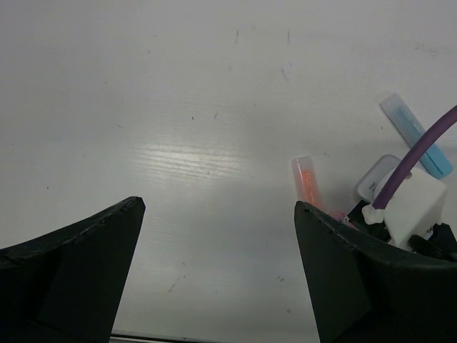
Question: Robot, how far are your fingertips from the blue marker at [433, 160]?
Answer: 30.9cm

